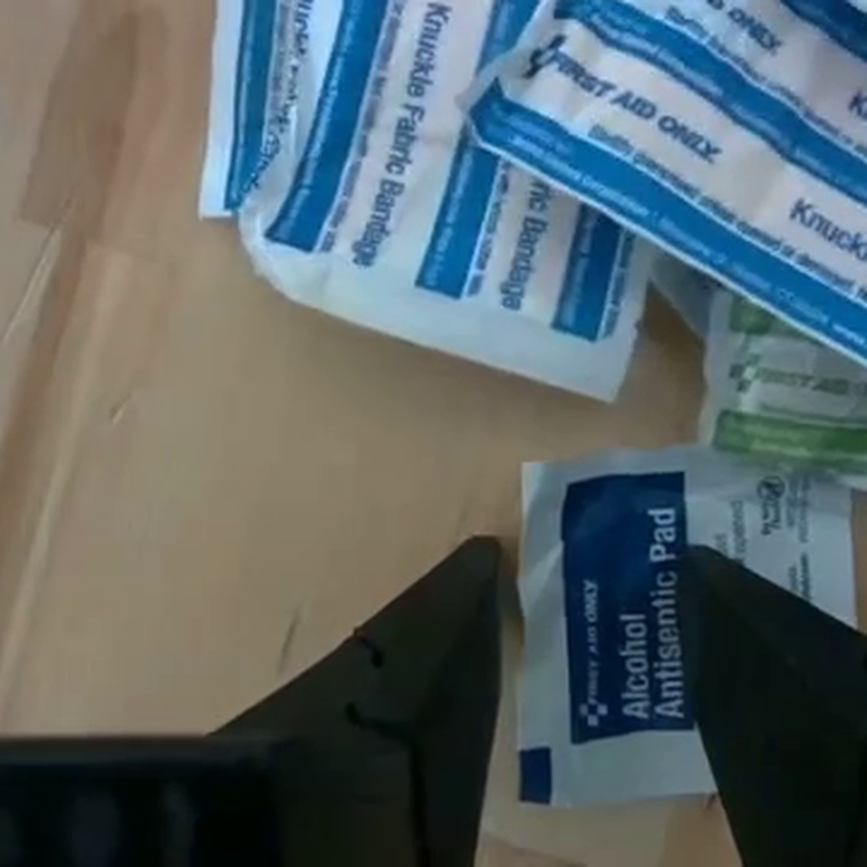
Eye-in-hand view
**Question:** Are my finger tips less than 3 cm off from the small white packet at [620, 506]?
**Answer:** yes

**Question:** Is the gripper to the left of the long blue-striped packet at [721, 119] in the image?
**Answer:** yes

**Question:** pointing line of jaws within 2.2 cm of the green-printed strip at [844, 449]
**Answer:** no

